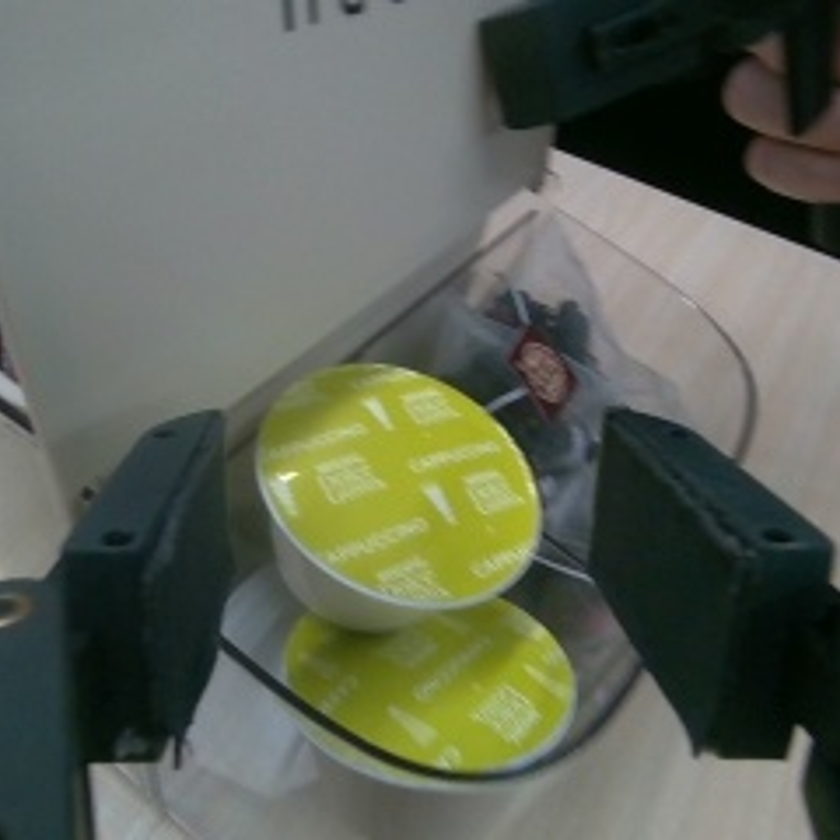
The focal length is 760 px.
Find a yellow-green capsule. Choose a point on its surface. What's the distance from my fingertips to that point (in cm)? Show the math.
Where the fingertips would meet: at (404, 470), depth ≈ 11.4 cm
Yellow-green capsule: at (435, 687), depth ≈ 13.5 cm
Forward = object depth − fingertip depth = 13.5 − 11.4 = 2.1 cm
Right of the fingertips ≈ 0.7 cm
Down from the fingertips ≈ 4.0 cm
Distance = √(forward² + right² + down²) = √(2.1² + 0.7² + 4.0²) = 4.6 cm
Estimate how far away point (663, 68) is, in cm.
15.6
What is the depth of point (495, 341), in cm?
19.9
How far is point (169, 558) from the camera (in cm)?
7.2
